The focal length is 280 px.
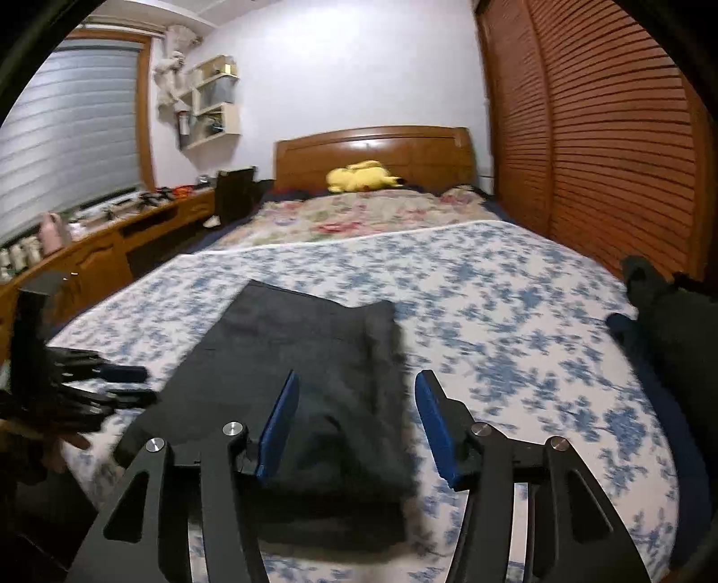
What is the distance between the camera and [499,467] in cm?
6.0

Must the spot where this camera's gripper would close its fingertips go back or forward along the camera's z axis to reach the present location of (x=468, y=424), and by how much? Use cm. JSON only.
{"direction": "back", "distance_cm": 4.8}

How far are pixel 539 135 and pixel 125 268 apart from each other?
2014 mm

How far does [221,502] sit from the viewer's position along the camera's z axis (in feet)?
0.15

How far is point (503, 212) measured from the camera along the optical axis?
1.16m

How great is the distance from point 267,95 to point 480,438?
7.891 feet

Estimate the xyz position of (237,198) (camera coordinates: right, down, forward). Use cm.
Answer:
(-74.5, -64.0, 144.8)

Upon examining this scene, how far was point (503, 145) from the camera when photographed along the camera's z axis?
1.20 meters

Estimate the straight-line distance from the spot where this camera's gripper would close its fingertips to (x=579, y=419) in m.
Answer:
0.29

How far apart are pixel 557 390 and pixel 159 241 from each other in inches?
74.89

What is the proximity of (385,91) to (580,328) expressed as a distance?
1979mm

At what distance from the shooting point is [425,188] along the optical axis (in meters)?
1.72

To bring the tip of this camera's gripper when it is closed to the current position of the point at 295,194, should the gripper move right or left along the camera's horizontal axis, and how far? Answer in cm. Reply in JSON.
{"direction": "left", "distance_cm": 44.6}

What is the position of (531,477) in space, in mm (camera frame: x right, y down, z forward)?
(53, 53, 61)

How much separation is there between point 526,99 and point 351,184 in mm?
1146

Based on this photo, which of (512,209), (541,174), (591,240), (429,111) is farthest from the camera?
(429,111)

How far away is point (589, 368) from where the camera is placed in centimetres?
28.4

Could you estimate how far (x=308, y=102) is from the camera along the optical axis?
5.375ft

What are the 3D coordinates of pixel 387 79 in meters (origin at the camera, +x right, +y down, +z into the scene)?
(0.178, -1.622, 1.488)

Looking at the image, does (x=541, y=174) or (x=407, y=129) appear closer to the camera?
(x=541, y=174)

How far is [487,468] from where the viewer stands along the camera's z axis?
2.36 inches

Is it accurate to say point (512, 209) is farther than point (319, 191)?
No

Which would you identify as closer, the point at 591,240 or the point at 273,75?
the point at 591,240

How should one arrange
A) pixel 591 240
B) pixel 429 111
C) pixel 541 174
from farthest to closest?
1. pixel 429 111
2. pixel 541 174
3. pixel 591 240

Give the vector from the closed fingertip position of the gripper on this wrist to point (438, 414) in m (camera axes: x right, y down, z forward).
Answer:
(0.026, 0.001, -0.040)

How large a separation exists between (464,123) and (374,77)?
730 mm

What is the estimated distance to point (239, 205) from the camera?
58.51 inches
